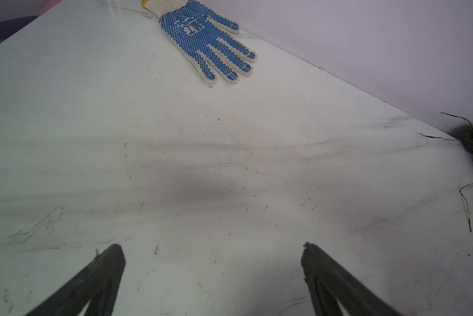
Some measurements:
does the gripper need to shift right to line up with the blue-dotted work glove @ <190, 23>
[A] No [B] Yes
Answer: A
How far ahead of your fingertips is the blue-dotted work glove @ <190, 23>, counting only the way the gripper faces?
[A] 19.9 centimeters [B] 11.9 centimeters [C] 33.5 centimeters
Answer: C
